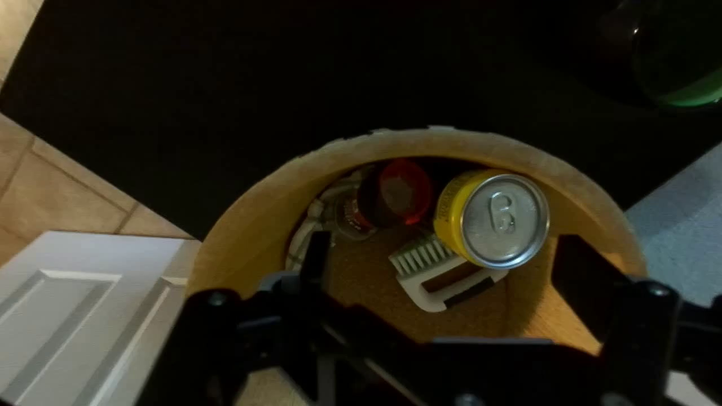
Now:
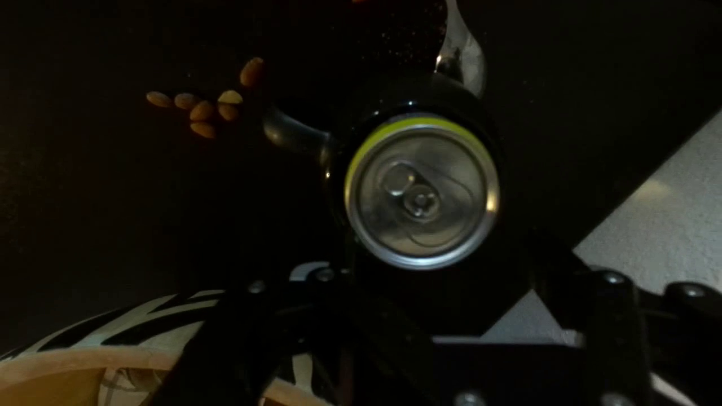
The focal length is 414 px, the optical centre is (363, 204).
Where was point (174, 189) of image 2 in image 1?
[386, 44]
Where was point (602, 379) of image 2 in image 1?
on the gripper
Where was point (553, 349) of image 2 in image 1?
on the gripper
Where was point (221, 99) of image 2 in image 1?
out of view
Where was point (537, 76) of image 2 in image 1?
out of view
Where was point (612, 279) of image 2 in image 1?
on the gripper
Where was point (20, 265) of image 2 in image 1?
[204, 109]
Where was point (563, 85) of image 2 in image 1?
out of view
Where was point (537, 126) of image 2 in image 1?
out of view
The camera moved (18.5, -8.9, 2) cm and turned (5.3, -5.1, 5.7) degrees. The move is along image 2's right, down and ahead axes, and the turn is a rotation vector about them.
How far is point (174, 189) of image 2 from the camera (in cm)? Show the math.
Match in image 1: (386, 44)
Lens distortion: small
Without the rotation = (386, 44) rotated by (-5.3, 5.1, -5.7) degrees = (408, 82)
Parallax in x = 408 - 174 = 234 px
Pixels from centre = 408 - 363 = 45 px
Depth = (focal length * move right - pixels from centre * move ahead) / parallax = (414 * 18.5 - 45 * 2) / 234 = (7659 - 90) / 234 = 7569 / 234 = 32.3 cm
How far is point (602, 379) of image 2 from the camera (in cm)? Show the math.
Match in image 1: it moves with the camera, so can't triangulate
Depth by eye: about 7.4 cm
